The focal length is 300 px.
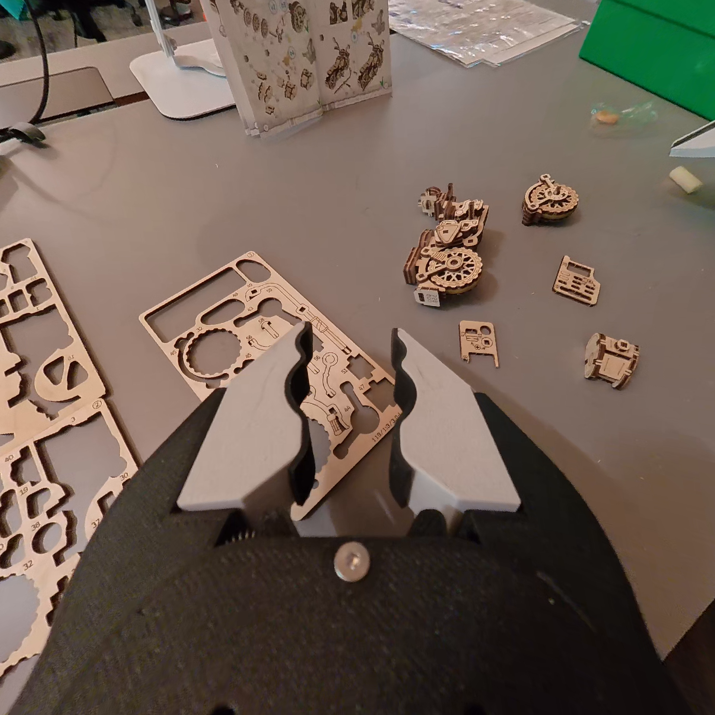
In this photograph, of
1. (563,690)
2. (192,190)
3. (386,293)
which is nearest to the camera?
(563,690)

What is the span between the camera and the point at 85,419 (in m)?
0.166

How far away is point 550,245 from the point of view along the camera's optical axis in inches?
9.15

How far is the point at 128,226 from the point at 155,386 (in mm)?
151

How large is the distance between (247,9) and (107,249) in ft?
0.713

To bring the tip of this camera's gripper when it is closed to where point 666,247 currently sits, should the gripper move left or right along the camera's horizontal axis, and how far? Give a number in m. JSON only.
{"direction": "right", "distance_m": 0.238}

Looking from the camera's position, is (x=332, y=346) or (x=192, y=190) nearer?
(x=332, y=346)

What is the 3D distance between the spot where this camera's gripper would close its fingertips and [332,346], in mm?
40

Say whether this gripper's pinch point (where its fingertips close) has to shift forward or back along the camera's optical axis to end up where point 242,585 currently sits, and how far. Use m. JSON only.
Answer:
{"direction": "back", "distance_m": 0.105}

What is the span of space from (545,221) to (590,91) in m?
0.240

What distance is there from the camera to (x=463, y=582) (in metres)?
0.048

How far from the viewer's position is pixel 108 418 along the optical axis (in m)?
0.166

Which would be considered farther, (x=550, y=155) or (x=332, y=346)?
(x=550, y=155)

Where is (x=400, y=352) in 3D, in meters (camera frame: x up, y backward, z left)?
(0.002, -0.124, -0.018)

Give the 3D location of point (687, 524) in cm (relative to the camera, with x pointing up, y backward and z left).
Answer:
(-8.2, -14.7, -16.2)

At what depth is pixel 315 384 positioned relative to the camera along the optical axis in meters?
0.178

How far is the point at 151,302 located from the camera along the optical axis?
0.679 feet

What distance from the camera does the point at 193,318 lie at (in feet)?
0.658

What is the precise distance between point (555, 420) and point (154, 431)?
226 mm

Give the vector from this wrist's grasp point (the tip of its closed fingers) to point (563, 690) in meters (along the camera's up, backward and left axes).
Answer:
(-0.057, 0.115, -0.026)

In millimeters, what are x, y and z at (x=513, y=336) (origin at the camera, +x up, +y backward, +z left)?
(14, -196, -102)

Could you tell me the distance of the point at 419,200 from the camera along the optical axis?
240 mm

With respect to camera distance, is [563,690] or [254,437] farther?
[254,437]

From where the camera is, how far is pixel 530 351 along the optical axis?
0.191 m

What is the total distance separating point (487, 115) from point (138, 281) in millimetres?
370

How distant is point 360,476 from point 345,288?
0.412 feet

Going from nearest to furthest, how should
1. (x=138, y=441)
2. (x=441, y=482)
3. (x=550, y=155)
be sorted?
1. (x=441, y=482)
2. (x=138, y=441)
3. (x=550, y=155)
